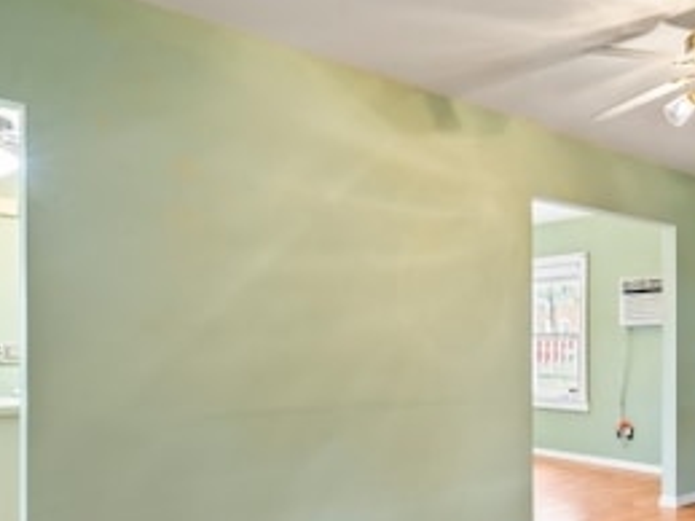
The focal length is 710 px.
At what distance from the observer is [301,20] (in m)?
3.21

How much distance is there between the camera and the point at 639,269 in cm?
633

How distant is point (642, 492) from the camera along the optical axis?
17.1ft

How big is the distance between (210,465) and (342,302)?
940mm

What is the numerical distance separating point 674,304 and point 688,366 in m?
0.49

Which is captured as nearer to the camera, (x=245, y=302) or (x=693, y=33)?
(x=693, y=33)

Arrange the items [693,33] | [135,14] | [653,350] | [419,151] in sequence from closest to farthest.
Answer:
1. [693,33]
2. [135,14]
3. [419,151]
4. [653,350]

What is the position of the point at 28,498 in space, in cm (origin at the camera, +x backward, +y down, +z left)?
(-281, 87, 109)

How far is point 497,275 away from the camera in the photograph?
398 cm

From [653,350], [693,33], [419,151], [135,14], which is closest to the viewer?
[693,33]

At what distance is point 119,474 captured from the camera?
2.96m

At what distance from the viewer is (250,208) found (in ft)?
11.0

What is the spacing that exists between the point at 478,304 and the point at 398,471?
1.01 metres

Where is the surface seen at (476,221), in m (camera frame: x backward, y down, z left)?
(-3.94, -0.21, -0.73)

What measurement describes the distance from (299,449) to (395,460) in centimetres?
53

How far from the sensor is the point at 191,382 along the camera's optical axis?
313 centimetres

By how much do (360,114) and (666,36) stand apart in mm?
1472

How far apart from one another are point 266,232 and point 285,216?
0.12m

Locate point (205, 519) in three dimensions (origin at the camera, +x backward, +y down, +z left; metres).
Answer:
(-3.09, 1.09, 0.56)

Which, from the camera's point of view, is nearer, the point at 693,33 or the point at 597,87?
the point at 693,33

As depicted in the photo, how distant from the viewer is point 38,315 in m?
2.91

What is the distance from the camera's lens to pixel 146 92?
318 cm

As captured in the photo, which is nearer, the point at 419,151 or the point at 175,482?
the point at 175,482
